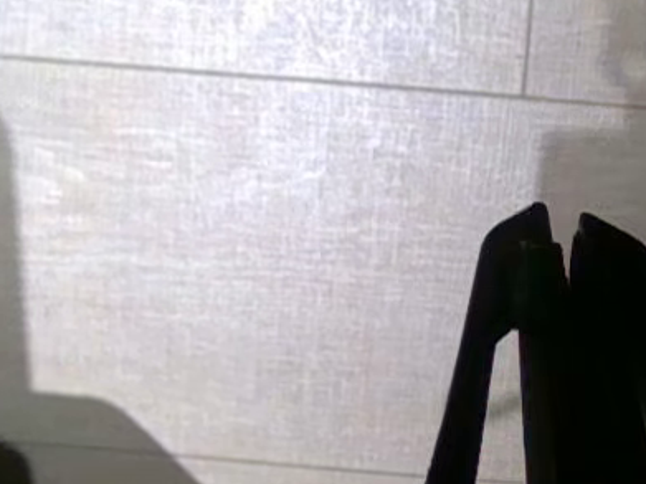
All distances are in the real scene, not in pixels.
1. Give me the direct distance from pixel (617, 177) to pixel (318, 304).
about 16.1 cm
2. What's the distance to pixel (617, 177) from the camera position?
about 51.1 cm
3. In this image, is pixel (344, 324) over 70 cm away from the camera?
no
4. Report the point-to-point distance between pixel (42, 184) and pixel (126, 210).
about 4.3 cm
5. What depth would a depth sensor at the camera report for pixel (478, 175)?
about 52.2 cm
